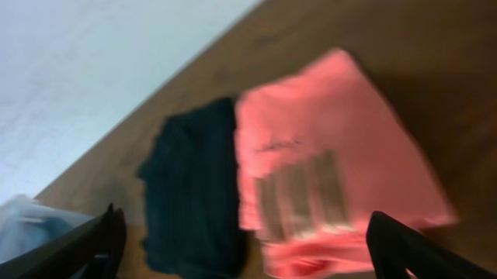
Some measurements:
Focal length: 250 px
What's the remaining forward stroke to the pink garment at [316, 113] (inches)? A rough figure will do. 5 in from the fingertips.
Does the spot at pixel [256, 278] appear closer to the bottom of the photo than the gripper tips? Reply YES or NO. YES.
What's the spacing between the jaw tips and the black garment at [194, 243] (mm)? 189 mm away.
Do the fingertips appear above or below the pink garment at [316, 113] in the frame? The fingertips appear below the pink garment at [316, 113] in the frame.
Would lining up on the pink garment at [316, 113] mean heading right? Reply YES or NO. YES
